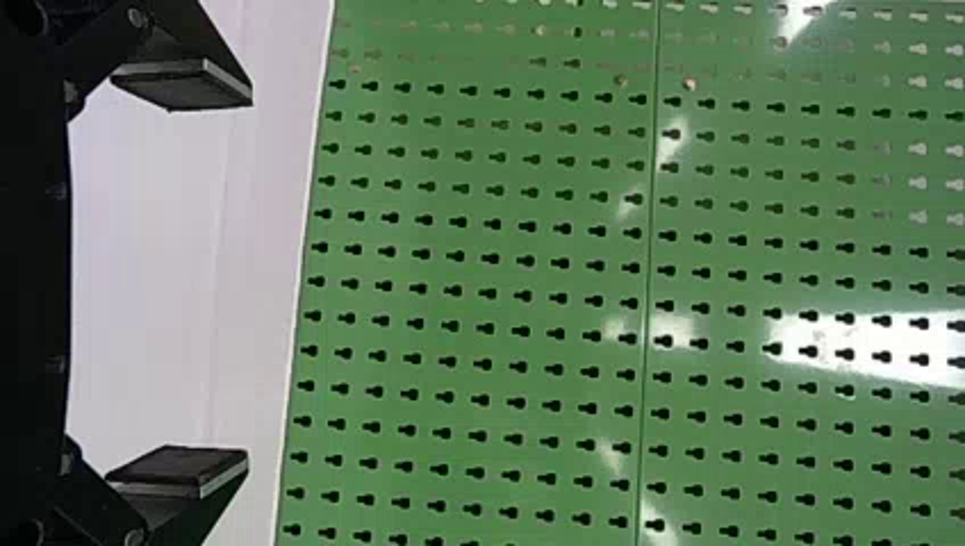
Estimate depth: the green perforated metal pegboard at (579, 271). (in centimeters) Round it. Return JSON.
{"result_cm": 69}
